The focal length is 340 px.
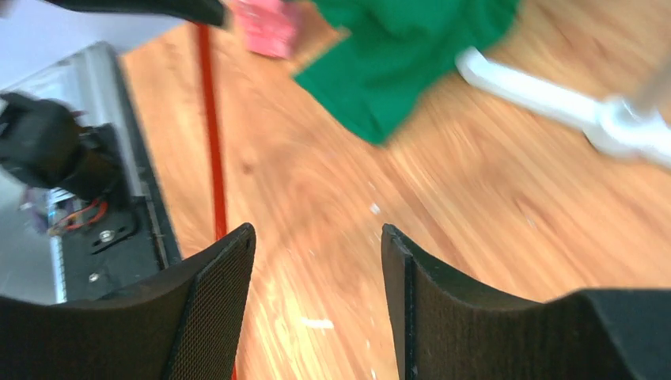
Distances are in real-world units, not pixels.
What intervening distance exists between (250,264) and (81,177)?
386 mm

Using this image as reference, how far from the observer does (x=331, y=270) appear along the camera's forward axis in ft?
1.194

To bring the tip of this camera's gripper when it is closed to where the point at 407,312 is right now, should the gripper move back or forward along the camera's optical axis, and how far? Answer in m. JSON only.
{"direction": "back", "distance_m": 0.052}

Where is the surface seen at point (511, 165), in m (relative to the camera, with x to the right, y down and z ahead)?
(0.199, -0.024, 0.376)

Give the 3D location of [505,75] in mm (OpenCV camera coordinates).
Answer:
(205, -133, 402)

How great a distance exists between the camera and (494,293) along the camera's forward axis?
76mm

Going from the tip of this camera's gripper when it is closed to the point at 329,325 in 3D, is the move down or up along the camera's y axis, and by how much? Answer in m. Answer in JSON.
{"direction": "down", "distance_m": 0.119}

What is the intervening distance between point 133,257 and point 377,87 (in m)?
0.356

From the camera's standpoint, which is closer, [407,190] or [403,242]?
[403,242]

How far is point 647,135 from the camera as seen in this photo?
0.332 metres

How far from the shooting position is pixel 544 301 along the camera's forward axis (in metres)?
0.315

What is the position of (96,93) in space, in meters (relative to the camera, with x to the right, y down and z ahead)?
(-0.387, -0.156, 0.553)

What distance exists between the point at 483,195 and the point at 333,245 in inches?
6.77

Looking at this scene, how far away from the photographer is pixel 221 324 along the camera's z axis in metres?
0.101

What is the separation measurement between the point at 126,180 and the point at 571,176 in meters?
0.544

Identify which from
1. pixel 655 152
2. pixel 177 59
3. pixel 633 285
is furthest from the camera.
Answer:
pixel 177 59

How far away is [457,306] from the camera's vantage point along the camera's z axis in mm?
62

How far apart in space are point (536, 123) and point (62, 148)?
53.1cm

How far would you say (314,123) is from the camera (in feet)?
1.473

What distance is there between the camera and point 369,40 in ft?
1.155

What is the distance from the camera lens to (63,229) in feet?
1.458

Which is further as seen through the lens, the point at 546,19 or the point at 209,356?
the point at 546,19

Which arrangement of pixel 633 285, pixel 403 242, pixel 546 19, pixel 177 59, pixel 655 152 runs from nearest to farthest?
pixel 403 242, pixel 633 285, pixel 655 152, pixel 546 19, pixel 177 59

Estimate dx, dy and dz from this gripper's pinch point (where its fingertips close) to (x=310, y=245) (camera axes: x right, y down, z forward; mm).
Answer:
(-18, 44, 231)

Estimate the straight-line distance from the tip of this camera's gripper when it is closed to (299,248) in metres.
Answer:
0.238

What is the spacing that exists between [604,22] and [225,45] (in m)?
0.535

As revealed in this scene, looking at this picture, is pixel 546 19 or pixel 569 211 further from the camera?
pixel 546 19
